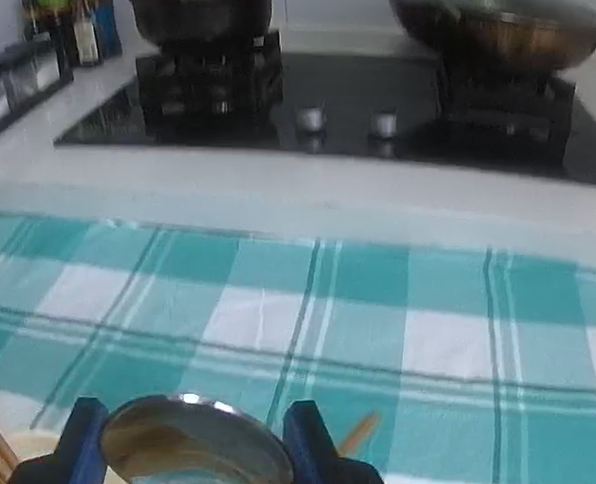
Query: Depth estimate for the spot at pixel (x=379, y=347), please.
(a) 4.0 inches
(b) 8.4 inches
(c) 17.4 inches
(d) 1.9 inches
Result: (c) 17.4 inches
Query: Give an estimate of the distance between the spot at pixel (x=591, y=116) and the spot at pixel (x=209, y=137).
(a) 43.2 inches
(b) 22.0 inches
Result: (b) 22.0 inches
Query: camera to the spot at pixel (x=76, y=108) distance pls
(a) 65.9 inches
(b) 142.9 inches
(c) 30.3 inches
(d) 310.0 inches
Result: (c) 30.3 inches
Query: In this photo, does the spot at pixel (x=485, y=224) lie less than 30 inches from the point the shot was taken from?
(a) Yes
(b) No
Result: (a) Yes
